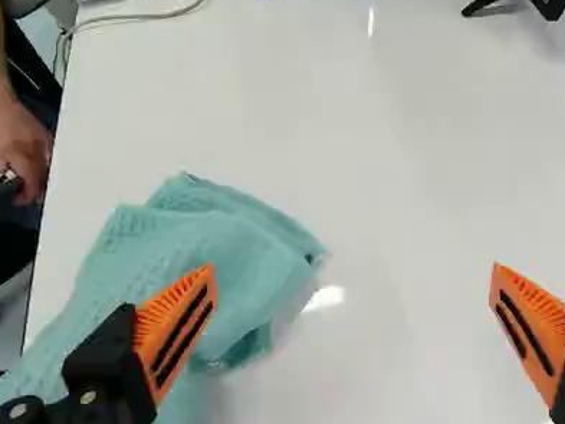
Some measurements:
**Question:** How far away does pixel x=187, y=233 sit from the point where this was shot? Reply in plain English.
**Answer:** Looking through the camera, pixel x=187, y=233 is about 24.7 centimeters away.

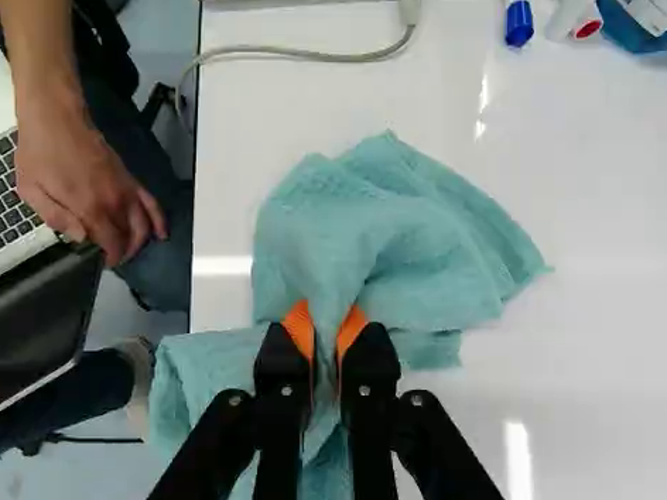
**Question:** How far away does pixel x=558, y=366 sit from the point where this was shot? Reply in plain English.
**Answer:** Looking through the camera, pixel x=558, y=366 is about 21.1 centimeters away.

